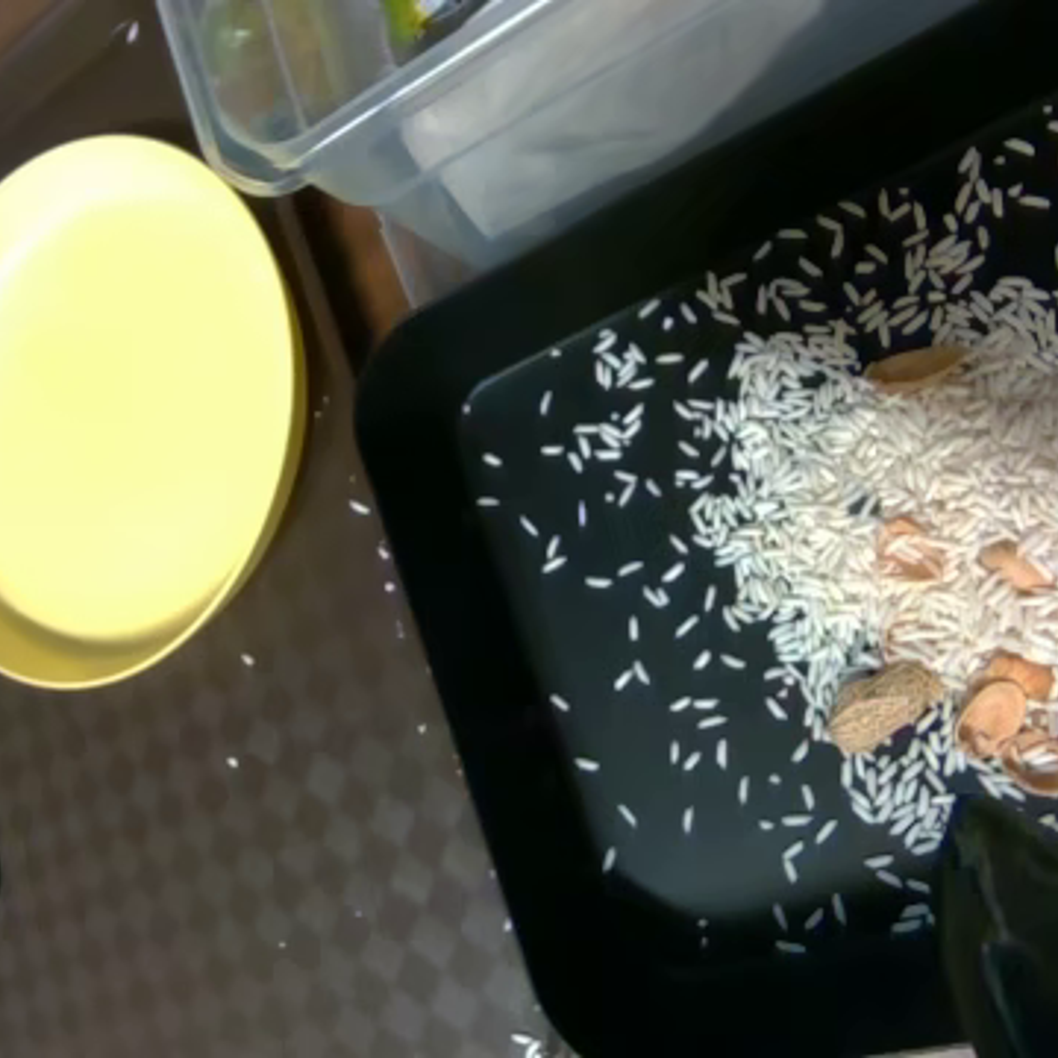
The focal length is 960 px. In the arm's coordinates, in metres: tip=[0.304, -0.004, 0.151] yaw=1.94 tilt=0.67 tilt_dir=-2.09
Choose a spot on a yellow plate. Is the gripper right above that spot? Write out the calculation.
Yellow plate: pixel (98, 395)
Where the gripper would land: (740, 713)
Offset right in the picture ≈ -0.214 m
Offset up in the picture ≈ 0.097 m
Picture right, in the arm's axes = (cos(yaw), sin(yaw)) = (cos(1.94), sin(1.94)) = (-0.361, 0.933)
Picture up, in the arm's axes = (-sin(yaw), cos(yaw)) = (-0.933, -0.361)
Move = offset right · picture right + offset up · picture up = -0.214 · (-0.361, 0.933) + 0.097 · (-0.933, -0.361) = (-0.013, -0.235) m
New position = tip + move = (0.304, -0.004) + (-0.013, -0.235) = (0.291, -0.239) m
Distance to move = √((-0.013)² + (-0.235)²) = 0.235 m
Lined up (within 0.02 m)? 0.235 ≥ 0.02, so no
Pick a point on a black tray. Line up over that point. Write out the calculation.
Black tray: pixel (668, 980)
Where the gripper would land: (740, 713)
Offset right in the picture ≈ -0.019 m
Offset up in the picture ≈ -0.068 m
Picture right, in the arm's axes = (cos(yaw), sin(yaw)) = (cos(1.94), sin(1.94)) = (-0.361, 0.933)
Picture up, in the arm's axes = (-sin(yaw), cos(yaw)) = (-0.933, -0.361)
Move = offset right · picture right + offset up · picture up = -0.019 · (-0.361, 0.933) + (-0.068) · (-0.933, -0.361) = (0.070, 0.007) m
New position = tip + move = (0.304, -0.004) + (0.070, 0.007) = (0.374, 0.003) m
Distance to move = √(0.070² + 0.007²) = 0.070 m
Lined up to begin with (within 0.02 m)? 0.070 ≥ 0.02, so no
